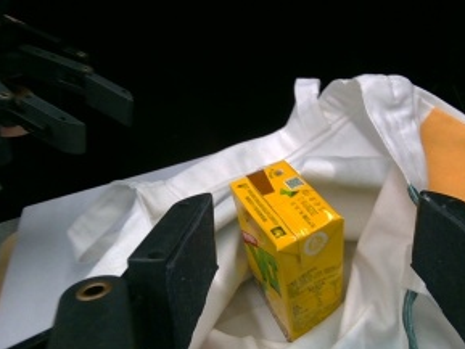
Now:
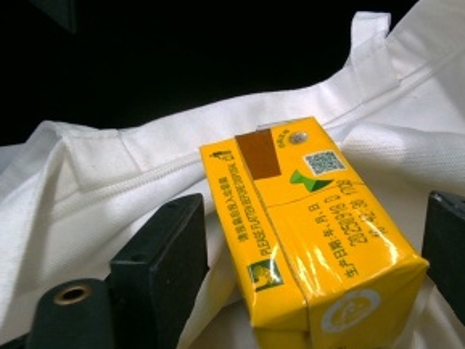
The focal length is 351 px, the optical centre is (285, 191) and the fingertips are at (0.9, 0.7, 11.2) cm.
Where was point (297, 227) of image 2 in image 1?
[287, 212]
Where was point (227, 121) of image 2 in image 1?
[225, 165]
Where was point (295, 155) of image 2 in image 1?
[279, 181]
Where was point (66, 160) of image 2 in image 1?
[143, 202]
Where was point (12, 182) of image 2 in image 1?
[85, 224]
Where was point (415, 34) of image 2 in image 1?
[335, 98]
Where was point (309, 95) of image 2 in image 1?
[273, 140]
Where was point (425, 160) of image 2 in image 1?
[346, 174]
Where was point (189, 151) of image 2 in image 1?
[208, 187]
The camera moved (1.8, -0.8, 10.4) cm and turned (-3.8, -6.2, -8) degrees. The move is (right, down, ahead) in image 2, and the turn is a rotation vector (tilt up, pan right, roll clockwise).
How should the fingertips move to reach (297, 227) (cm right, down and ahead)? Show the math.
In image 1: (287, 212)
Lens distortion: small
Without the rotation = (287, 212) rotated by (3.8, 6.2, 8) degrees = (324, 192)
Shift in y = 192 - 227 = -35 px
Pixels from centre = 192 - 191 = 1 px
Depth = (focal length · move down - pixels from centre · move ahead) / shift = (351 · (-0.8) - 1 · 10.4) / (-35) = (-280.8 - 10.4) / (-35) = -291.2 / (-35) = 8.3 cm
Right of the camera = (x - centre x) · depth / focal length = (297 - 285) · 8.3 / 351 = 0.3 cm
Down from the camera = (y - centre y) · depth / focal length = (227 - 191) · 8.3 / 351 = 0.9 cm
From the fingertips = (right, down, depth) - fingertips = (0.3, 0.9, 8.3) - (0.9, 0.7, 11.2) = (-0.6, 0.2, -2.9) cm
Between the fingers? maybe
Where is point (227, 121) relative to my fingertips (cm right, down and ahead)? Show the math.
In image 1: (225, 165)
Lens distortion: small
Without the rotation = (225, 165) rotated by (3.8, 6.2, 8) degrees = (269, 136)
Shift in x = 269 - 227 = 42 px
Pixels from centre = 269 - 285 = -16 px
Depth = (focal length · move right - pixels from centre · move ahead) / shift = (351 · 1.8 - (-16) · 10.4) / 42 = (631.8 - (-166.4)) / 42 = 798.2 / 42 = 19.0 cm
Right of the camera = (x - centre x) · depth / focal length = (227 - 285) · 19.0 / 351 = -3.1 cm
Down from the camera = (y - centre y) · depth / focal length = (121 - 191) · 19.0 / 351 = -3.8 cm
From the fingertips = (right, down, depth) - fingertips = (-3.1, -3.8, 19.0) - (0.9, 0.7, 11.2) = (-4.0, -4.5, 7.8) cm
Between the fingers? no
